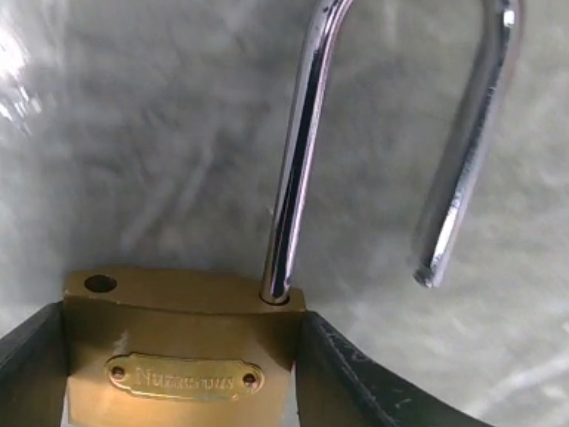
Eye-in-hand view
(1) hey which is further back, pixel (x=486, y=58) or pixel (x=510, y=423)
Solution: Pixel (x=510, y=423)
(2) Which of pixel (x=145, y=98) and pixel (x=492, y=263) is the camera farther from?
Solution: Pixel (x=492, y=263)
(3) Estimate the real-world distance between pixel (x=251, y=115) and pixel (x=145, y=98). In m, please.
Solution: About 0.023 m
(4) Along the viewing direction, how far away is pixel (x=65, y=126), in m?
Solution: About 0.123 m
(5) Checking: how far is pixel (x=172, y=330) from my camera right now, in m?
Solution: About 0.134 m
